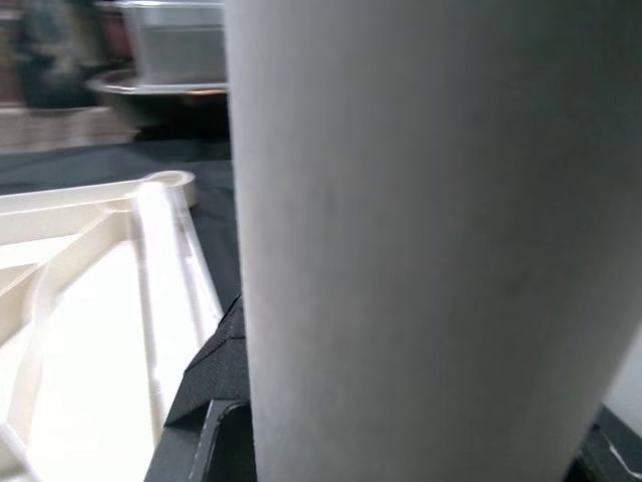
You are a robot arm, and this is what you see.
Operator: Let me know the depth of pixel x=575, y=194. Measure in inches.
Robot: Somewhere near 1.6 in.
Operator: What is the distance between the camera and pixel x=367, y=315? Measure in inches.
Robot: Pixel x=367, y=315 sits about 1.8 in away.
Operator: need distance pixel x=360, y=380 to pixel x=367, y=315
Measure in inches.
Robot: Best guess: 0.4 in.
